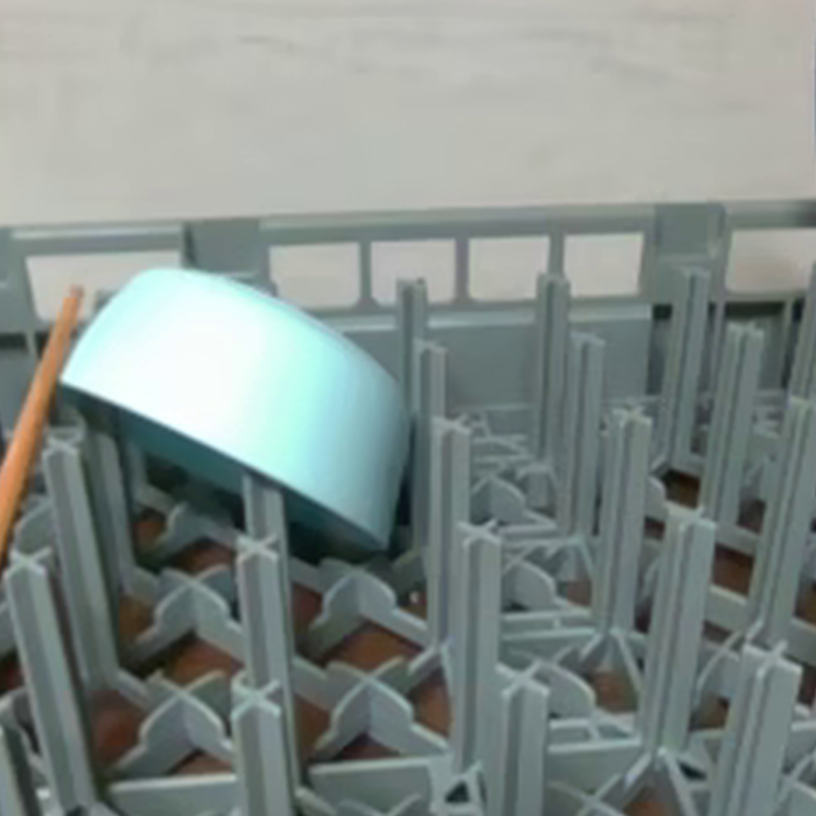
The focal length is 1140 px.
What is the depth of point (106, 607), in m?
0.333
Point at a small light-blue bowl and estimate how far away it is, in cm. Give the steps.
Pixel: (239, 390)
Edges: (96, 317), (400, 469)
Apparent size = √((400 − 96)² + (469 − 317)²) = 340 px
Physical size ≈ 9.9 cm
Depth = focal length × physical size / apparent size = 1140 × 9.9 / 340 = 33.2 cm
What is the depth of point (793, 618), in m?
0.363
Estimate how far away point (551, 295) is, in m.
0.466
